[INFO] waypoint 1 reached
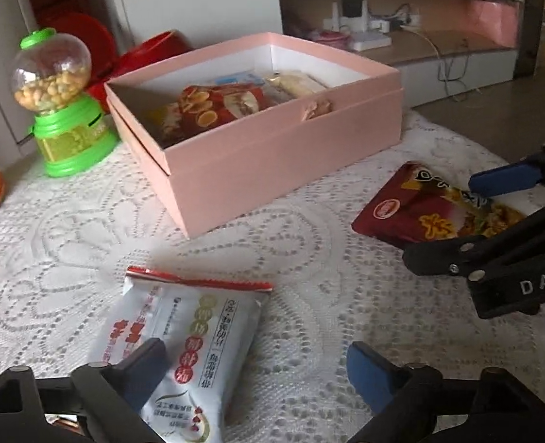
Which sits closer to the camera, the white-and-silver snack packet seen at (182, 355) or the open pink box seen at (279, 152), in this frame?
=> the white-and-silver snack packet
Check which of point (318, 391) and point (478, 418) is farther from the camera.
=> point (318, 391)
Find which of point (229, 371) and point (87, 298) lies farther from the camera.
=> point (87, 298)
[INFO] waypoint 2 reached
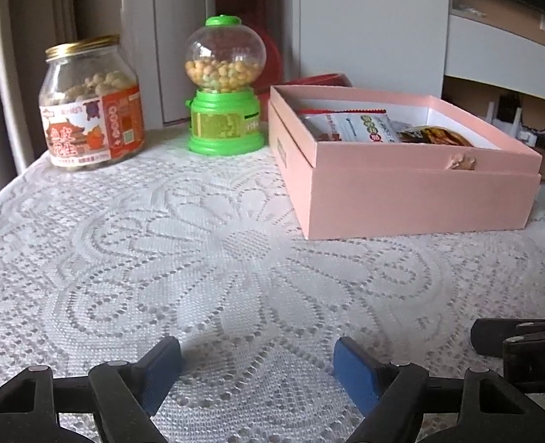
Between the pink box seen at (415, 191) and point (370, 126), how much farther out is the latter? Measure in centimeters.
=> 5 cm
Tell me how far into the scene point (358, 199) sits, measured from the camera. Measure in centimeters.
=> 23 cm
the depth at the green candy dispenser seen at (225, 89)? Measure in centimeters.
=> 36 cm
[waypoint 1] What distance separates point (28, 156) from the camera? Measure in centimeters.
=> 37 cm
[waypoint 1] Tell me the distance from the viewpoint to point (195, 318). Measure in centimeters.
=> 16 cm
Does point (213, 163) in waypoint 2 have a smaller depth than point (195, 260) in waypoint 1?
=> no
